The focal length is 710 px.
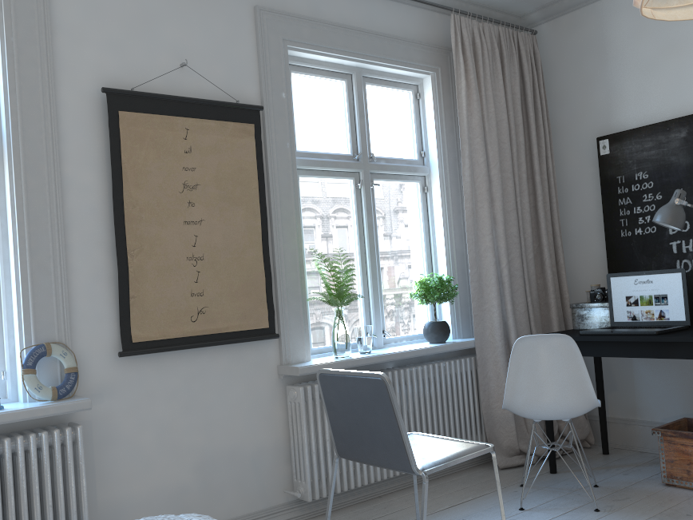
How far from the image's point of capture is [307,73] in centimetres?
384

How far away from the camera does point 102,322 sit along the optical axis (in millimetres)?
2935

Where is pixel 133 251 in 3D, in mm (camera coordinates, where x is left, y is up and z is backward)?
(904, 37, -2999)

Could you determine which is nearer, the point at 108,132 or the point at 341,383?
the point at 341,383

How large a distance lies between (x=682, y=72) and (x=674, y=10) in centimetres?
282

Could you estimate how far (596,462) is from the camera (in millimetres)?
4049

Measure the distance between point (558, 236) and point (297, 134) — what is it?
72.0 inches

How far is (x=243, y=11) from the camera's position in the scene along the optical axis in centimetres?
350

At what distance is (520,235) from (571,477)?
4.64ft

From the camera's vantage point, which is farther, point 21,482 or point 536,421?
point 536,421

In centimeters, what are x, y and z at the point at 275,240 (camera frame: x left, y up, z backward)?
(35, 10, -347)

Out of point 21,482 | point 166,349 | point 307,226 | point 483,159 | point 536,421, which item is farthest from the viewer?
point 483,159

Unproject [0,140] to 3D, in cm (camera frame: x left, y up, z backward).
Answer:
(138, 48, -282)

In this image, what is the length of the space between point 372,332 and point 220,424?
94cm

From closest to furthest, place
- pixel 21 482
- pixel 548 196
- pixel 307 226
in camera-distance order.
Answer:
pixel 21 482
pixel 307 226
pixel 548 196

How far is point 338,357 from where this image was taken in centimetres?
357

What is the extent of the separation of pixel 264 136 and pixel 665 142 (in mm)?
2273

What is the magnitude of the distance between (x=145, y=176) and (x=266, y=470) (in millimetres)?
1479

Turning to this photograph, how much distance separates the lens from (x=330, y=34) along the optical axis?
381 centimetres

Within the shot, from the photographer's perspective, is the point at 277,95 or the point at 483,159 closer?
the point at 277,95

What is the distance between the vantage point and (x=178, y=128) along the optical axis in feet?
10.4

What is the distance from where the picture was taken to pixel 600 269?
4.44 metres

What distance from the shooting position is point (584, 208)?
4.51 metres
